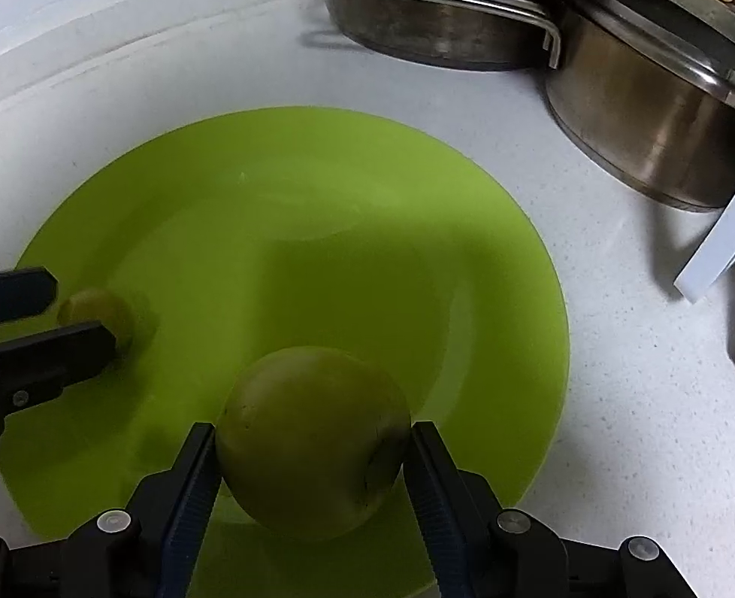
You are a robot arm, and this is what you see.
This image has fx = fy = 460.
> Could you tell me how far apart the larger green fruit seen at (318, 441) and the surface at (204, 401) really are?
Approximately 73 millimetres
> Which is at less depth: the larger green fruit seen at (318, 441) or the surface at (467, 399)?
The larger green fruit seen at (318, 441)
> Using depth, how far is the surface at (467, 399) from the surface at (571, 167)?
Approximately 158 millimetres
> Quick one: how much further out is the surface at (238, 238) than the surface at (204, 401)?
Approximately 40 millimetres
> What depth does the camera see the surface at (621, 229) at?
Approximately 207 millimetres
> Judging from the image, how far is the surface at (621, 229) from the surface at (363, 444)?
Approximately 184 millimetres
